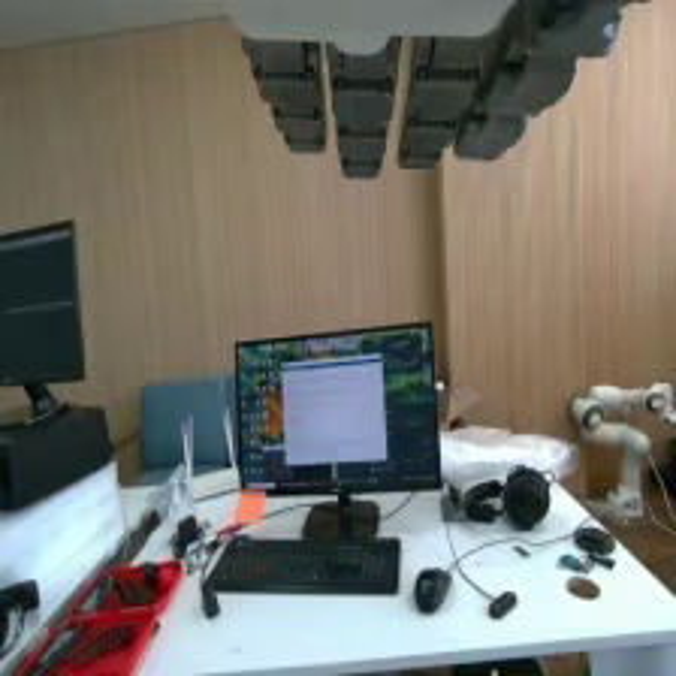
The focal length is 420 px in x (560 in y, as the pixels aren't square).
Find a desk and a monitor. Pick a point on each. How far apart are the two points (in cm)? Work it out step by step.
Desk: at (360, 623), depth ≈ 81.3 cm
Monitor: at (336, 408), depth ≈ 111.4 cm
Offset across the image ≈ 28.5 cm
Depth offset = 111.4 − 81.3 = 30.1 cm
Total distance = √(offset across the image² + depth offset²) = √(28.5² + 30.1²) = 41.5 cm
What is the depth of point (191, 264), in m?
2.779
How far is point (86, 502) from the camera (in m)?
1.211
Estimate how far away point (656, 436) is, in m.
2.746
